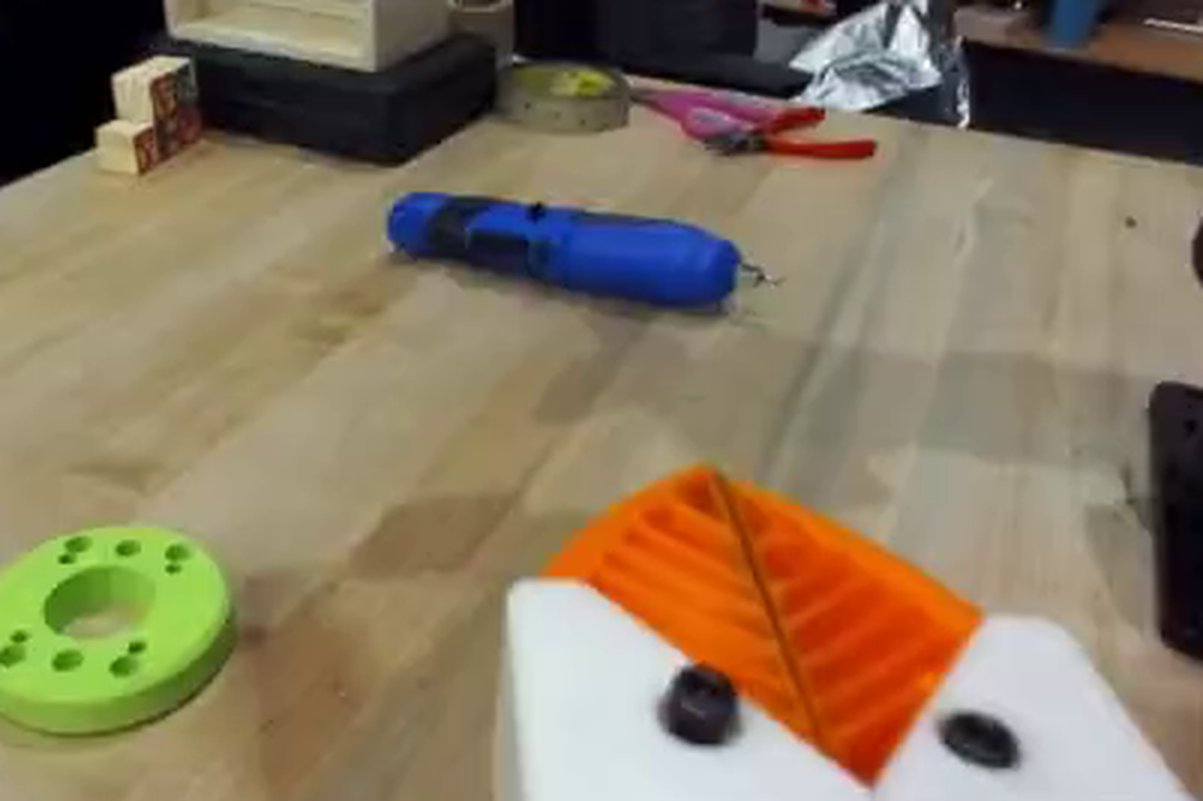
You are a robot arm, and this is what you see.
How wide must the gripper open to fit around the blue screwdriver at 562,250?
Something like 4.5 cm.

Give me the range from the camera to the blue screwdriver at 562,250.
Looks like 60.9 cm.

From end to end, how long is the blue screwdriver at 562,250?
Estimated 20.9 cm.

